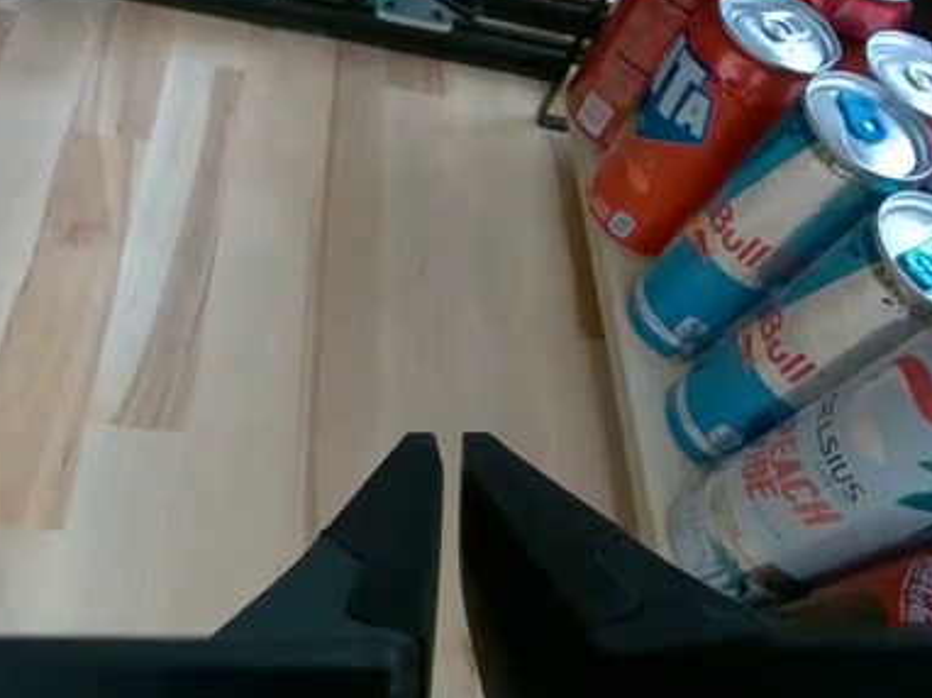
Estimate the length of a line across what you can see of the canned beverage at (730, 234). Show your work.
True size ~ 13.4 cm
Endpoints: (630, 314), (899, 103)
Size in pixels = sqrt((899 - 630)**2 + (314 - 103)**2) = 342 px
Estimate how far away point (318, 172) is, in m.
0.449
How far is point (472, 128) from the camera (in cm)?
49.7
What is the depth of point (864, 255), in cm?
25.1
